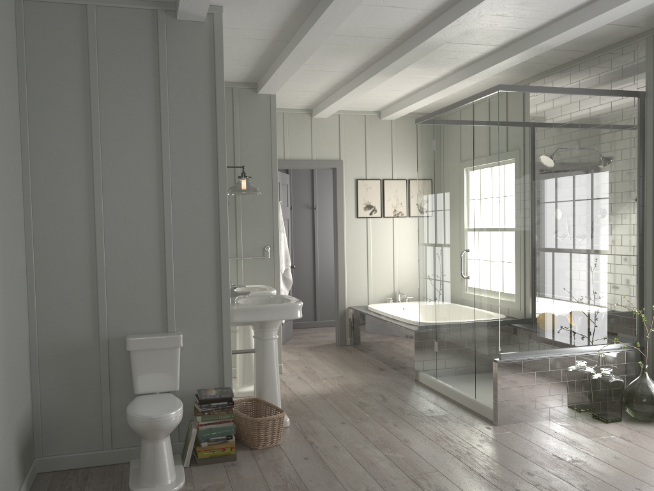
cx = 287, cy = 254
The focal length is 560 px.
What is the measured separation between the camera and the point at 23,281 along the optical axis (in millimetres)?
3176

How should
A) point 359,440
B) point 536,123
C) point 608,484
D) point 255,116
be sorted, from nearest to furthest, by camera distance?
point 608,484 < point 359,440 < point 536,123 < point 255,116

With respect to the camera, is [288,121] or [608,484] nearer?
[608,484]

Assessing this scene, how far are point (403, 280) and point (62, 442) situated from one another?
4563 mm

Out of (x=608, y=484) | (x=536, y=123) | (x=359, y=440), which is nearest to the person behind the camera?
(x=608, y=484)

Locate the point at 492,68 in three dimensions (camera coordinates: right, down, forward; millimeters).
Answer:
(1694, -1529, 4655)

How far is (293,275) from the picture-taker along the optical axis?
311 inches

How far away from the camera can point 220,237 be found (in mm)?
3529

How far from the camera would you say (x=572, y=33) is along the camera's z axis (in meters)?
3.84

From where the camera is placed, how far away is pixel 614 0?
3.39 metres

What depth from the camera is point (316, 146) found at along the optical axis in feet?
21.5

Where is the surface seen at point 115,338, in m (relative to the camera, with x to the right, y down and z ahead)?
(-1.04, 0.51, 3.41)

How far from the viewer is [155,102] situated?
3413 mm

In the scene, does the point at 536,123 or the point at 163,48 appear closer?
the point at 163,48

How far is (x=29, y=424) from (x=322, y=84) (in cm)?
385

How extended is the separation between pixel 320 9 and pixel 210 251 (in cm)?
162

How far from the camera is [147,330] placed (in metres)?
3.45

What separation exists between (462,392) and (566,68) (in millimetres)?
2916

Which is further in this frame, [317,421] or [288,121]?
[288,121]

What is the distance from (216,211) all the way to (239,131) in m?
1.98

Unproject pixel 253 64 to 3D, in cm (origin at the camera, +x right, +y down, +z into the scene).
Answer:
(-28, -159, 471)

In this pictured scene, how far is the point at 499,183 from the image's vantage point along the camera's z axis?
154 inches

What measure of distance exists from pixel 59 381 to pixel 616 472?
323 cm
